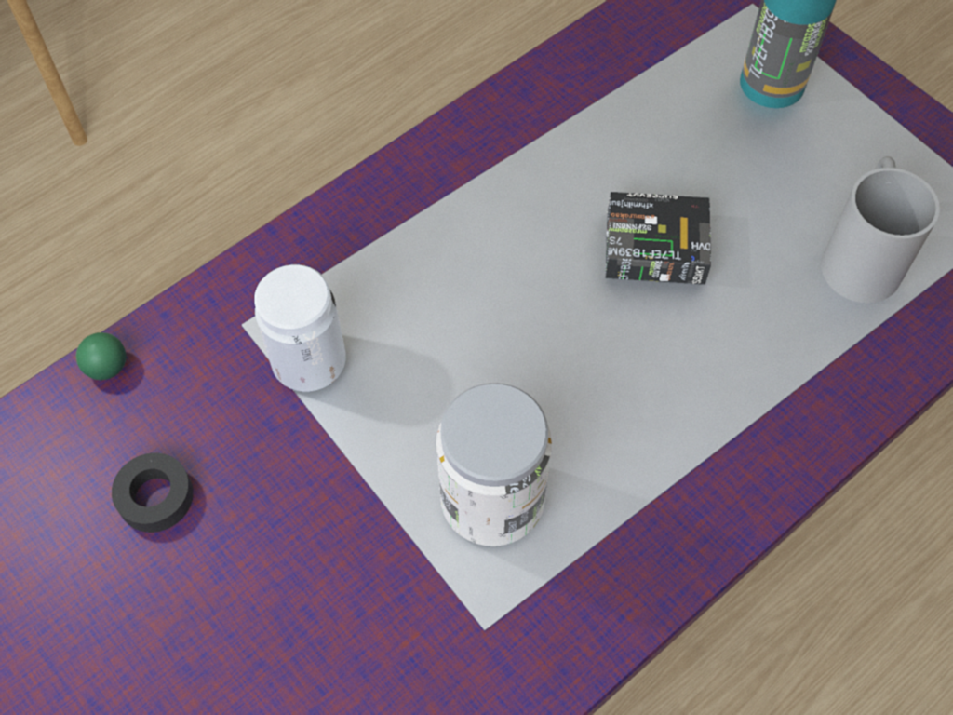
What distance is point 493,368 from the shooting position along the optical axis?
100.0cm

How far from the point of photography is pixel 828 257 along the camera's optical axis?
1.026m

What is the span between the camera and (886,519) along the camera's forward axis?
6.209 ft

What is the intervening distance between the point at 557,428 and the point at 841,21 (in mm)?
1746

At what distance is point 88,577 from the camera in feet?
3.001

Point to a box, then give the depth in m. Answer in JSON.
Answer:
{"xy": [658, 237], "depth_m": 1.026}

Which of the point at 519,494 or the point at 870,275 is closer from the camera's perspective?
the point at 519,494

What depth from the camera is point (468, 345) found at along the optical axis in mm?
1010

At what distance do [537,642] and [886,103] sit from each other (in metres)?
0.624

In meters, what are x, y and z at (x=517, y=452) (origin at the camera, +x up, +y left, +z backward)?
(-0.066, -0.029, -0.823)

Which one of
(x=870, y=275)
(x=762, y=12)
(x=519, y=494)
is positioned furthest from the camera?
(x=762, y=12)

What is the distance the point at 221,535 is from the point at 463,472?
0.746ft

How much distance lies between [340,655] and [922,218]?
58.7 centimetres

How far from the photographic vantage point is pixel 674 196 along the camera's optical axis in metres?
1.047

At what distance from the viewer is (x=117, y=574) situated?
91.6 cm

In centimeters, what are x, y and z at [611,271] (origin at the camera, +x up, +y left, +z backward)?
(7.4, -11.7, -103.2)

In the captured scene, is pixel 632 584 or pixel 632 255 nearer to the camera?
pixel 632 584

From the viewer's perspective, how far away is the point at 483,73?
234.4cm
